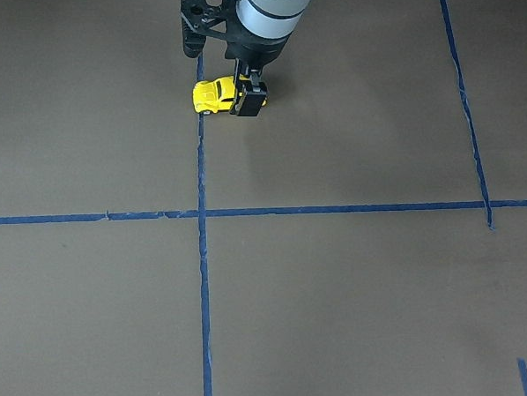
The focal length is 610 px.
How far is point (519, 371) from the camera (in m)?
0.763
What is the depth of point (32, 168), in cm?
85.0
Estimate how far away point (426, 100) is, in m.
0.922
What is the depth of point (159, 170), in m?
0.858
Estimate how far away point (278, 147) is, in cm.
87.8
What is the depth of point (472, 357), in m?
0.771
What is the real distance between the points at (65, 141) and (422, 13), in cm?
59.4
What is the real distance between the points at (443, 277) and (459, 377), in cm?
12.4
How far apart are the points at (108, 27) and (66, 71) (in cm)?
9.9
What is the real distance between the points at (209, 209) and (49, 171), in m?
0.229
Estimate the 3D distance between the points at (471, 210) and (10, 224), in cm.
63.4
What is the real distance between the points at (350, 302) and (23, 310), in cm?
42.0
